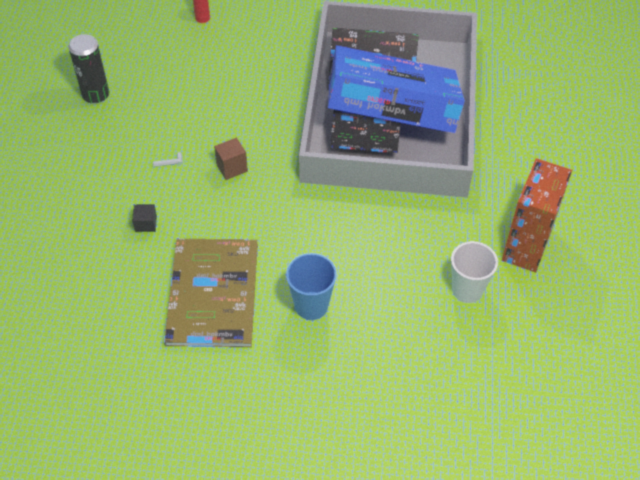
Query: how far is it the box seen at <395, 89> to the cup seen at <311, 280>
I need it in feet.
Result: 1.2 feet
Query: If I'm looking through this camera, how far away is the box seen at <395, 89>? I need it in feet.
Result: 5.4 feet
Query: what depth is the cup seen at <311, 280> at
I need it in feet.
Result: 5.2 feet
Query: Looking at this photo, what's the depth of the spot at pixel <327, 301>? I need it in feet.
Result: 5.0 feet
Query: Tell me the distance between the camera and the block seen at <144, 218>. I need it in feet.
Result: 5.4 feet
Query: What's the z-distance of the spot at pixel <474, 8> from the camera? I need it in feet.
Result: 6.6 feet
